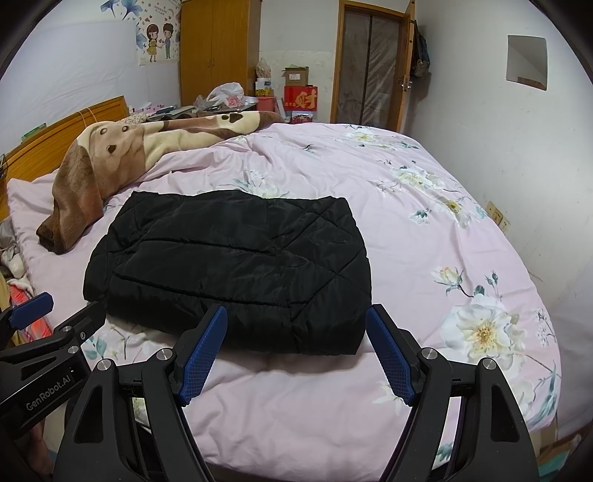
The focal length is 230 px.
- Under 20ft from the camera, pixel <252, 79>?
- Yes
- Depth of pixel <420, 162> from the viewer in feet? No need to be exact.
- 3ft
- Give me the range from the camera to pixel <121, 277>. (in feet) No need to be exact.
- 1ft
- From where the camera stands, is pixel <280, 100> or pixel <167, 76> closer?
- Pixel <167, 76>
